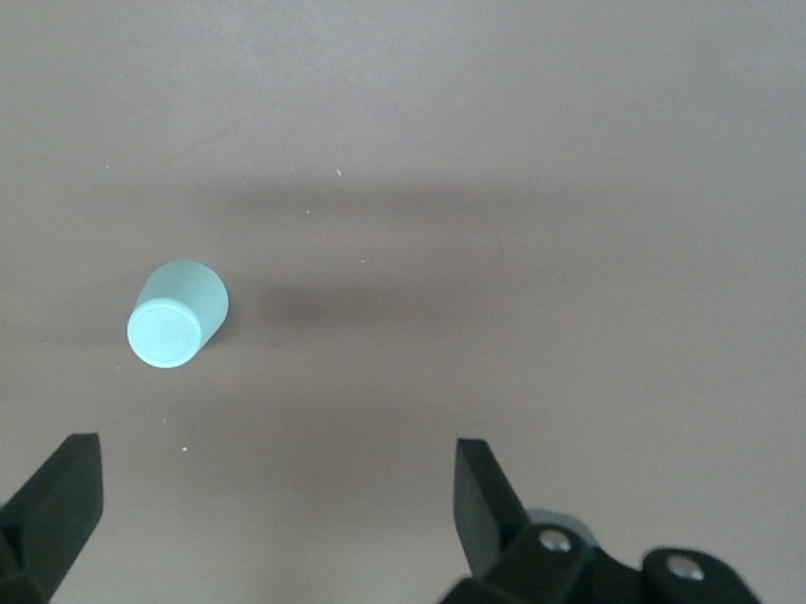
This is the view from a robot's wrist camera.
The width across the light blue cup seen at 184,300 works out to 66 mm.
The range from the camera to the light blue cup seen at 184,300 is 462 mm.
